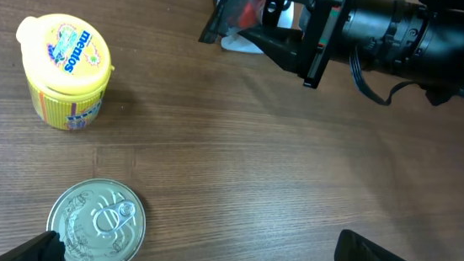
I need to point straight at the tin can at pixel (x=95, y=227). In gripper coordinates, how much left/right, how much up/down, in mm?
The in-plane displacement from the gripper axis to the tin can at pixel (x=95, y=227) amounts to 83 mm to the left and 80 mm down.

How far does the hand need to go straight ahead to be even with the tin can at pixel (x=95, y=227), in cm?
The tin can at pixel (x=95, y=227) is 9.7 cm ahead.

